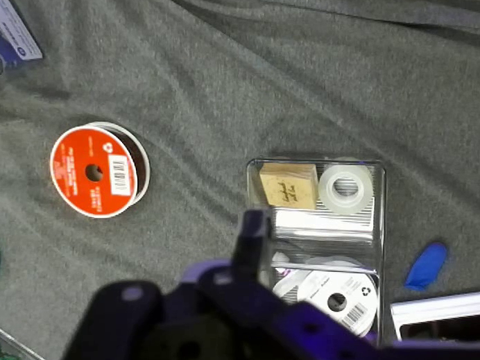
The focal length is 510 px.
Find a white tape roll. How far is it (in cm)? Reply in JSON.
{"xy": [345, 204], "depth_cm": 51.1}
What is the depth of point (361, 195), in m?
0.504
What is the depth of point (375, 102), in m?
0.492
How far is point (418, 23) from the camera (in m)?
0.462
